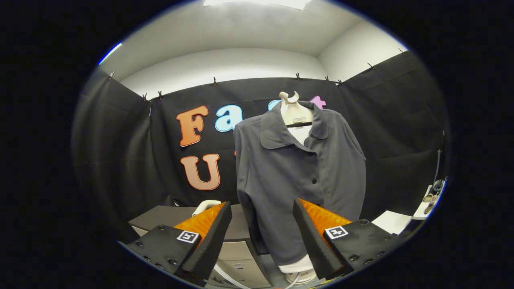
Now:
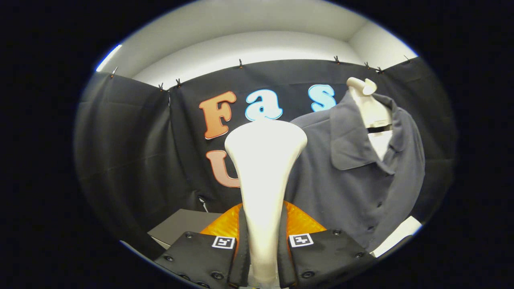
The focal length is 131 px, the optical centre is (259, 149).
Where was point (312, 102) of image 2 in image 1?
hidden
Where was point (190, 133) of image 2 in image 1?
[167, 142]
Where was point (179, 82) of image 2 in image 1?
[160, 94]
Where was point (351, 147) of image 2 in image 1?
[274, 135]
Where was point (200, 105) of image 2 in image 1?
[178, 116]
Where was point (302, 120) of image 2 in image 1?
[243, 121]
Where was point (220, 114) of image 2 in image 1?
[194, 125]
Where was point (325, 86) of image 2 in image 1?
hidden
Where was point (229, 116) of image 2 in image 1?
[201, 127]
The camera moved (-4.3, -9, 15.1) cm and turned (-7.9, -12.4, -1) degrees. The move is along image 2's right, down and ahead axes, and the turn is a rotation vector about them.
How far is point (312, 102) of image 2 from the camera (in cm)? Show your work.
Same point in image 1: hidden, so can't triangulate
Depth: about 82.2 cm
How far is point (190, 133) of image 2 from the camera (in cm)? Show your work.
Same point in image 1: (167, 142)
Lens distortion: too large to triangulate
Depth: about 97.0 cm
